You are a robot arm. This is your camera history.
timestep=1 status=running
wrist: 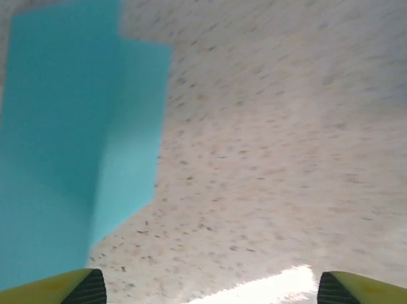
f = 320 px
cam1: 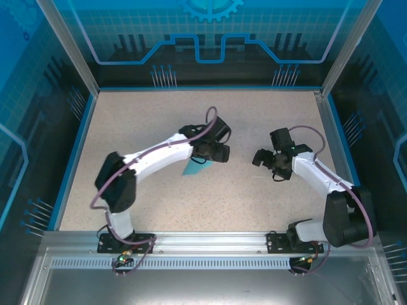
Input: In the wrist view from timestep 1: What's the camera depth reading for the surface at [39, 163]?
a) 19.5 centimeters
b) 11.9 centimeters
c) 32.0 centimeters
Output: a) 19.5 centimeters
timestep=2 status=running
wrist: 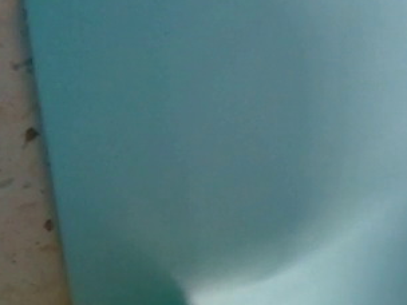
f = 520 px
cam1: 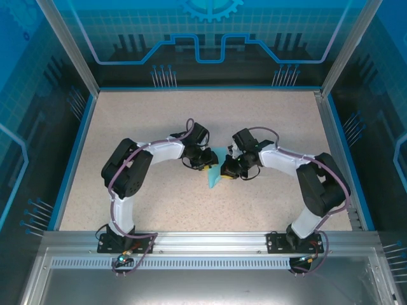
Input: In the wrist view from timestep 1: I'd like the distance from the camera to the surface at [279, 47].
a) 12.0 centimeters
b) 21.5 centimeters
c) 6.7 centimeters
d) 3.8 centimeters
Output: b) 21.5 centimeters
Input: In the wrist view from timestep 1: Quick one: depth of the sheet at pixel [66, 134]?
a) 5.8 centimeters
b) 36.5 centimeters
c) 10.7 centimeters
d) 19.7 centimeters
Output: d) 19.7 centimeters
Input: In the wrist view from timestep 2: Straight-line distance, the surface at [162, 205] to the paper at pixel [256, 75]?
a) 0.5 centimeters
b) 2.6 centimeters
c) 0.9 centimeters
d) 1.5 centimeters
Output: b) 2.6 centimeters
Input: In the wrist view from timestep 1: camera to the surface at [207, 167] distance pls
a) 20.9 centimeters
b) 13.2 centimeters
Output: a) 20.9 centimeters
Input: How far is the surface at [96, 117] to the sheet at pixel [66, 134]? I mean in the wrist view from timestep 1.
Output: 2.1 centimeters
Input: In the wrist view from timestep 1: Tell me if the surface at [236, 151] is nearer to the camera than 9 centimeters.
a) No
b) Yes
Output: a) No
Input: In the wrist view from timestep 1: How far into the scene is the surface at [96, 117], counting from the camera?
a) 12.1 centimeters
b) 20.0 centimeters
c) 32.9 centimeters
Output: b) 20.0 centimeters
